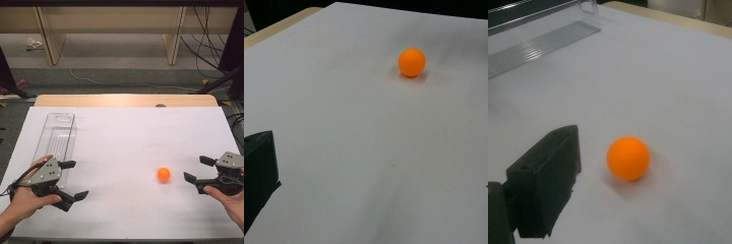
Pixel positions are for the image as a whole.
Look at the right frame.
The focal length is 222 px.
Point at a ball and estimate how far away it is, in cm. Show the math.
Pixel: (628, 158)
Opposite edges: (628, 136), (628, 181)
Size in the image = 181 - 136 = 45 px
Real size ~ 4.0 cm
Depth = focal length * real size / size in the image = 222 * 4.0 / 45 = 19.7 cm
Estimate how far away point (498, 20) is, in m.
0.417
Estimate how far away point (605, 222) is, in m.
0.186
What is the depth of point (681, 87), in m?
0.317
